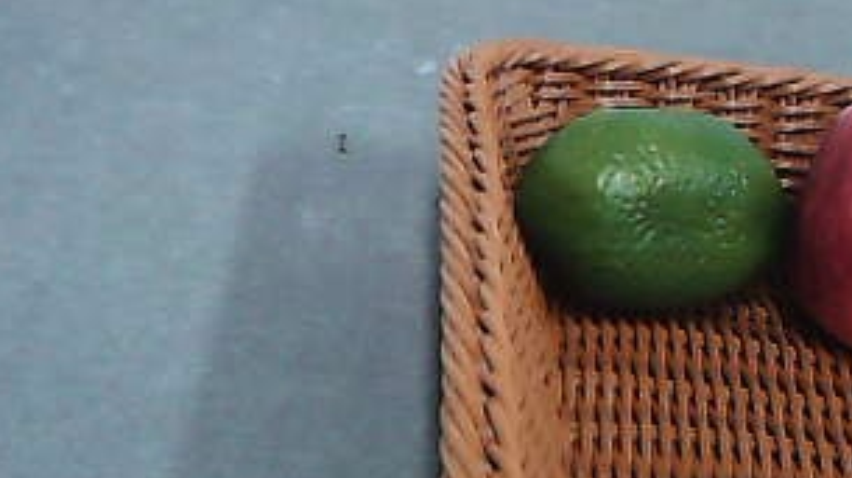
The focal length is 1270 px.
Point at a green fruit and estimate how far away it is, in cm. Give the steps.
Position in the image: (646, 208)
Edges: (650, 110), (650, 311)
Apparent size = 311 - 110 = 201 px
Physical size ≈ 5.7 cm
Depth = focal length · physical size / apparent size = 1270 · 5.7 / 201 = 36.0 cm
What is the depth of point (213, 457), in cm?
31.4
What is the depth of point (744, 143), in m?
0.36
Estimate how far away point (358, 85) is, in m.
0.52
